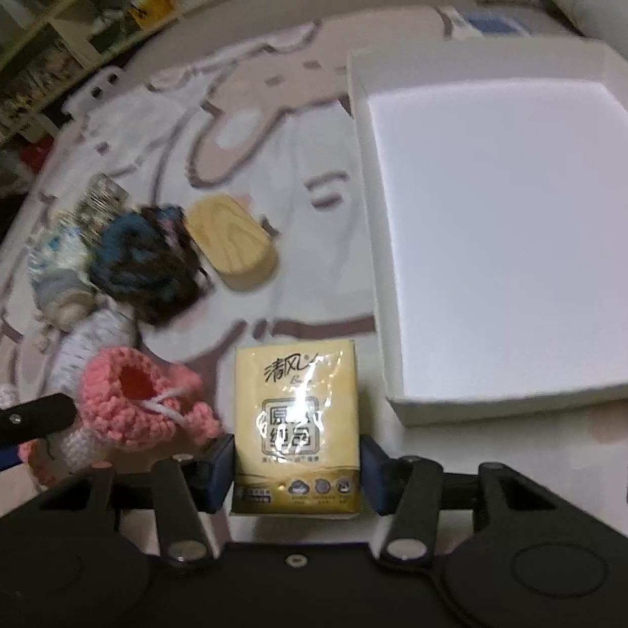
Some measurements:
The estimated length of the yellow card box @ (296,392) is 6 centimeters.
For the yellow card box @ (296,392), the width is 4 centimeters.
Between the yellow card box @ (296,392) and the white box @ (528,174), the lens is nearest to the yellow card box.
